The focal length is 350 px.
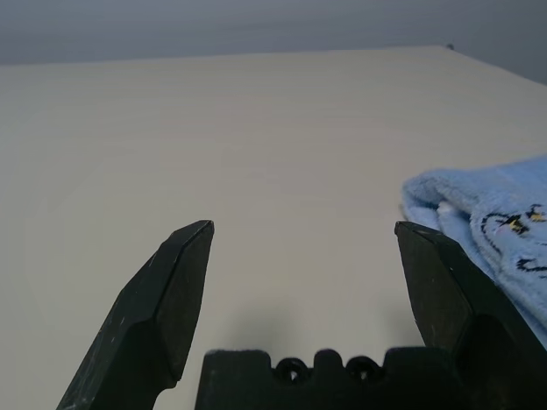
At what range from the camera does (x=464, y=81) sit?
1.947 ft

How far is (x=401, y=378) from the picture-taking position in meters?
0.061

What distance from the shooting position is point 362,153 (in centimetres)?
34.6

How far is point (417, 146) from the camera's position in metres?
0.356

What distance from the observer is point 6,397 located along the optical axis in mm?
143

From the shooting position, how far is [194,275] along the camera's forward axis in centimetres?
10.6

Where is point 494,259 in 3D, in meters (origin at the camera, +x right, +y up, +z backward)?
(0.099, -0.024, -0.154)

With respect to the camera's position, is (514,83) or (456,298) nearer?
(456,298)

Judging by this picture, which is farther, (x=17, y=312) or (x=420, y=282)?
(x=17, y=312)

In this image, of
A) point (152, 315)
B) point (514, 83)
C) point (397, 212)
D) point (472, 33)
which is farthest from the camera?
point (472, 33)

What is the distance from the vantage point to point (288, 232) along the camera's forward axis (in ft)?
0.777

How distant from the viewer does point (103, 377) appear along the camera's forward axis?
64 mm

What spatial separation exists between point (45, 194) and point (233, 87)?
1.284ft

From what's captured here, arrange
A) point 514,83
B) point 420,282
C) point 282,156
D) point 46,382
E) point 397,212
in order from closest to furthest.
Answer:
point 420,282 → point 46,382 → point 397,212 → point 282,156 → point 514,83

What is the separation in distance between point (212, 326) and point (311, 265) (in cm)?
6.9

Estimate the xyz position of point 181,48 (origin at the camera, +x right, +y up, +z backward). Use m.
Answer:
(-0.217, 0.367, -0.797)

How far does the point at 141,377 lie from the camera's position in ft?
0.253

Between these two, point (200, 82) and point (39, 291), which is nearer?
point (39, 291)

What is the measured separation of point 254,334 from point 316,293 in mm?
41

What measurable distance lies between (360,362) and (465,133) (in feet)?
1.284

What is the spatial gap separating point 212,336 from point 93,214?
16.2 centimetres

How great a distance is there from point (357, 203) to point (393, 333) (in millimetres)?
119

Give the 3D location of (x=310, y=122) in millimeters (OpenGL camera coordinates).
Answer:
(47, 105, -438)
